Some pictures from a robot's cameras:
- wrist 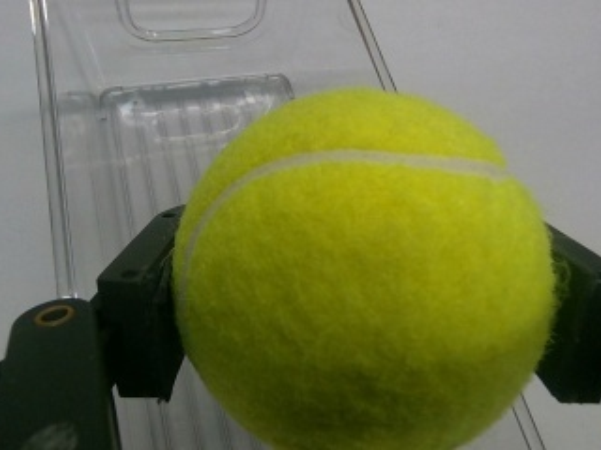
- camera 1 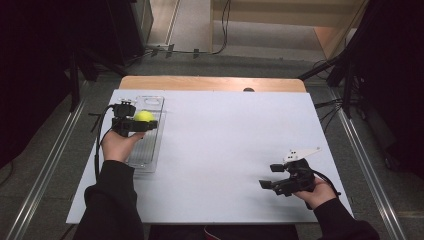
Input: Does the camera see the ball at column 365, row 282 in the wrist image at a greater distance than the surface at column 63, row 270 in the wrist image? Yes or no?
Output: No
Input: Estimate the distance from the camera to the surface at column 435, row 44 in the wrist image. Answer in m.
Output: 0.253 meters
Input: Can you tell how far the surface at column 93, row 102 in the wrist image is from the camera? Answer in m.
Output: 0.195 meters
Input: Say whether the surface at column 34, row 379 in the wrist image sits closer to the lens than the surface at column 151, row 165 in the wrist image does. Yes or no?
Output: Yes
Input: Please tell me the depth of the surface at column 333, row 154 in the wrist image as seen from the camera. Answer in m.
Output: 0.045 meters
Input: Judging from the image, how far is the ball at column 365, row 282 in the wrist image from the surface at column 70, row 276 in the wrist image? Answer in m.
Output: 0.164 meters
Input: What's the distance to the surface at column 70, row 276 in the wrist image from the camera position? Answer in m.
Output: 0.169 meters
